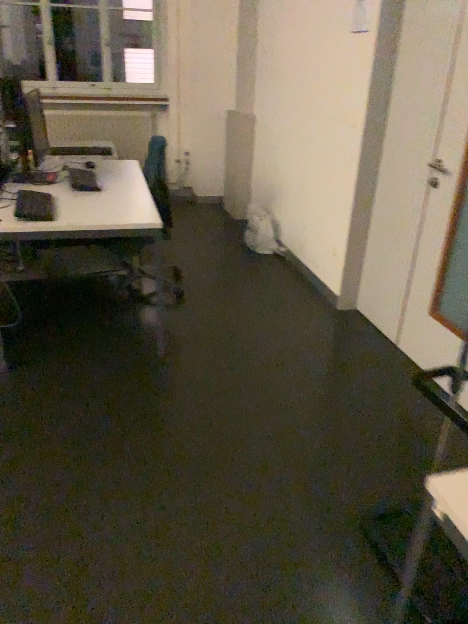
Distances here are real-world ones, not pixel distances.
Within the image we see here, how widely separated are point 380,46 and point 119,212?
62.4 inches

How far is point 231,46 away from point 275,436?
4.10 metres

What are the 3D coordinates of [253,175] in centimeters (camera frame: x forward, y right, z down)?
(472, 19, -118)

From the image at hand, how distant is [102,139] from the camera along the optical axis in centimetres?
469

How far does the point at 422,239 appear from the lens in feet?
8.47

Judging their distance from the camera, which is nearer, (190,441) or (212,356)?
(190,441)

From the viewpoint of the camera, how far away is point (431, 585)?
3.81 ft

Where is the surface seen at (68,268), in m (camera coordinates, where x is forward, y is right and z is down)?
(3.69, -1.17, -0.26)

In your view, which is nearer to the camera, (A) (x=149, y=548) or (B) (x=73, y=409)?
(A) (x=149, y=548)

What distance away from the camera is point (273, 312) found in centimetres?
324

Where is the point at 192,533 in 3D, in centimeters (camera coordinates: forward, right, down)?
(170, -13, 75)

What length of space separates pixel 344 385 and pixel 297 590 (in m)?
1.15

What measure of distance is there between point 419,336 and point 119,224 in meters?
1.60

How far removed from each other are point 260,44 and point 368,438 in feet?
11.5

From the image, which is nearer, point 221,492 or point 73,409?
point 221,492

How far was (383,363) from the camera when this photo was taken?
2734mm

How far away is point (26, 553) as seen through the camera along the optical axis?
1609 millimetres

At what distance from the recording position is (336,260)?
10.9 ft

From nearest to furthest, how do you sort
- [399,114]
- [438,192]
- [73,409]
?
[73,409]
[438,192]
[399,114]

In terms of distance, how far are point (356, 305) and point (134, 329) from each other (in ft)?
4.53

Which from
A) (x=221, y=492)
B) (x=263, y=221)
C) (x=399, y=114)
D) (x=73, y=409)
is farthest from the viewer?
(x=263, y=221)

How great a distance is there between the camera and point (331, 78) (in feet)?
10.4

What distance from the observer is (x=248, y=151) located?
15.7ft
